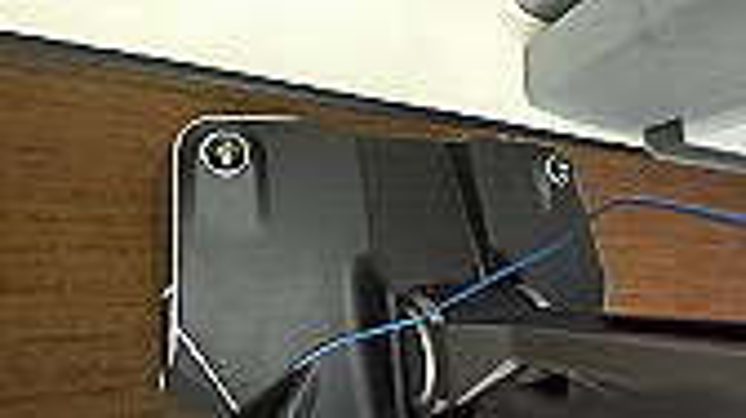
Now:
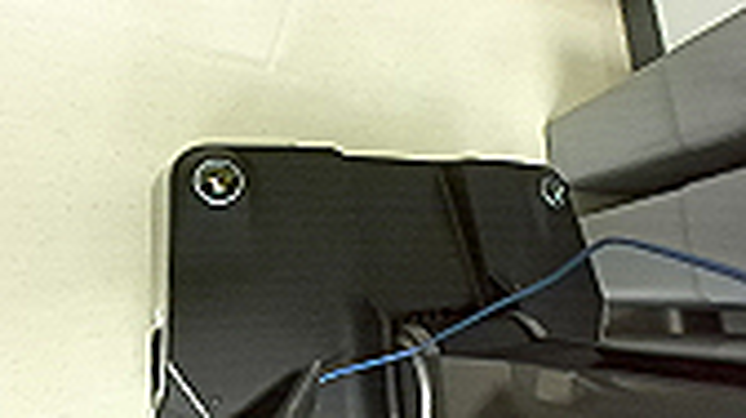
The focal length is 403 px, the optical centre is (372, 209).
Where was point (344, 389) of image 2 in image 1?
[347, 358]
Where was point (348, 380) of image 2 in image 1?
[351, 349]
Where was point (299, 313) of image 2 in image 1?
[305, 284]
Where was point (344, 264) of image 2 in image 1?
[349, 238]
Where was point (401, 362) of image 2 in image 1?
[405, 331]
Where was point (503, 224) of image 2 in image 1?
[508, 202]
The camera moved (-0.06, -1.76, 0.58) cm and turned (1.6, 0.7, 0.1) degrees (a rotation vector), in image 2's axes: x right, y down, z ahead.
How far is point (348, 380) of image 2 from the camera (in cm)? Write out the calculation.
Match in image 1: (351, 349)
Lens distortion: small
Corrected for the turn = (351, 349) rotated by (-1.6, -0.7, -0.1) degrees = (346, 362)
Disparity in y = 362 - 380 = -18 px
Pixels from centre = 362 - 209 = 153 px
Depth = (focal length · move down - pixels from centre · move ahead) / disparity = (403 · (-1.76) - 153 · 0.58) / (-18) = (-709.28 - 88.74) / (-18) = -798.02 / (-18) = 44.3 cm
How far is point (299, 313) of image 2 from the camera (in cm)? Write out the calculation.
Match in image 1: (305, 284)
Lens distortion: small
Corrected for the turn = (305, 284) rotated by (-1.6, -0.7, -0.1) degrees = (300, 296)
Disparity in y = 296 - 313 = -17 px
Pixels from centre = 296 - 209 = 87 px
Depth = (focal length · move down - pixels from centre · move ahead) / disparity = (403 · (-1.76) - 87 · 0.58) / (-17) = (-709.28 - 50.46) / (-17) = -759.74 / (-17) = 44.7 cm
